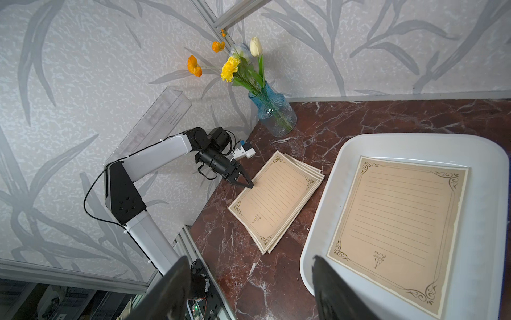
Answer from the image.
What is the distance between the camera and the stationery paper at (394, 238)?
=> Around 35.7 cm.
My fingers vs the stationery paper at (394, 238): how far apart, left to right?
=> Probably 28.7 cm right.
